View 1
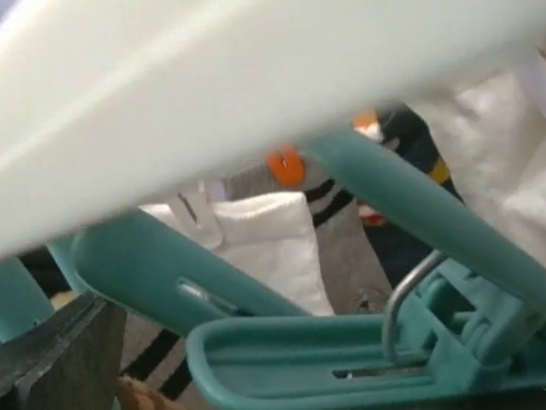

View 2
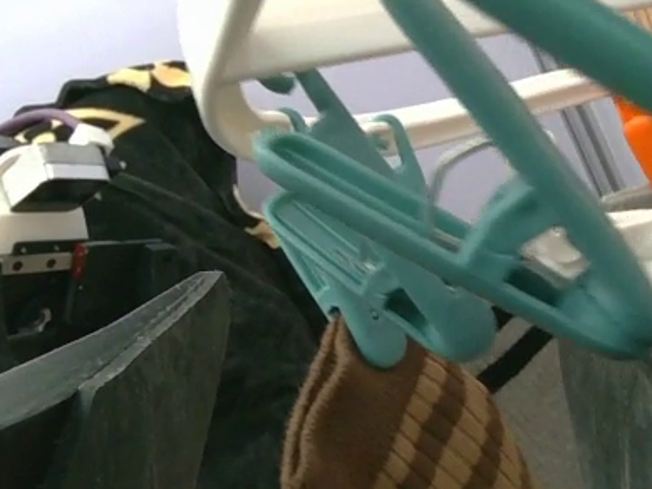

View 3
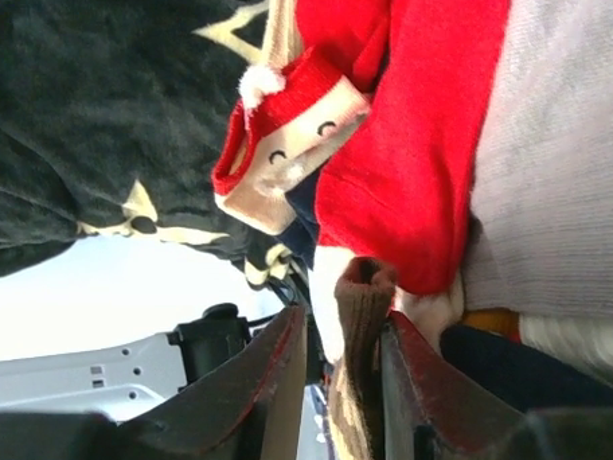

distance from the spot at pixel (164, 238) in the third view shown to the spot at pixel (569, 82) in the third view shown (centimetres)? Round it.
53
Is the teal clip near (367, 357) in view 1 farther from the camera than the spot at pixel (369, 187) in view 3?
no
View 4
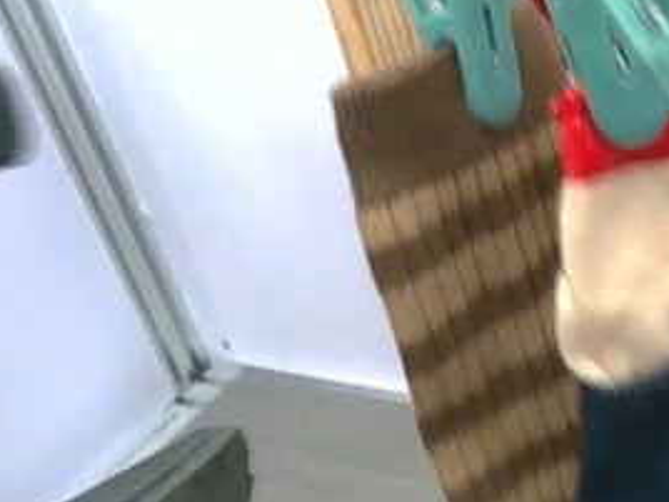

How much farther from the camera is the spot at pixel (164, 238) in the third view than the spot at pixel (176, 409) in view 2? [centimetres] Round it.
49
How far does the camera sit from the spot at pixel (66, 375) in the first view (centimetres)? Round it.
10
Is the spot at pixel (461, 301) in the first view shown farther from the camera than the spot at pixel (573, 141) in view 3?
no
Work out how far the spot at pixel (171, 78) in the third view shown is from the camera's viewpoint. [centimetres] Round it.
46
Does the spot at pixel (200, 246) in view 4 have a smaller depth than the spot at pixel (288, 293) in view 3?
no
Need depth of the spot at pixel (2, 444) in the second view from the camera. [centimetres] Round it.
7
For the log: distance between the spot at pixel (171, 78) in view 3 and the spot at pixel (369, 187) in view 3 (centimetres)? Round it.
30
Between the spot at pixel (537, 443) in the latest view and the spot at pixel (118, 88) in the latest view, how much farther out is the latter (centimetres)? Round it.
62
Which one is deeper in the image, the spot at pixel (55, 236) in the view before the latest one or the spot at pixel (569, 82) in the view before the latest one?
spot at pixel (55, 236) in the view before the latest one
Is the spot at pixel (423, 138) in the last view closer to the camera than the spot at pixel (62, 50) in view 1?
no
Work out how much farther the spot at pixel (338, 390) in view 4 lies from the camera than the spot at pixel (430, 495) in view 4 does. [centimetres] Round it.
14
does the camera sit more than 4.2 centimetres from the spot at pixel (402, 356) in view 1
yes
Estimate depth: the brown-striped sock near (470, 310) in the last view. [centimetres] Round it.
25
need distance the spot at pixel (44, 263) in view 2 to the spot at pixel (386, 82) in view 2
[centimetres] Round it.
52
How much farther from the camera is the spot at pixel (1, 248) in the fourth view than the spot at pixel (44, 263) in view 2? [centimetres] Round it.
45
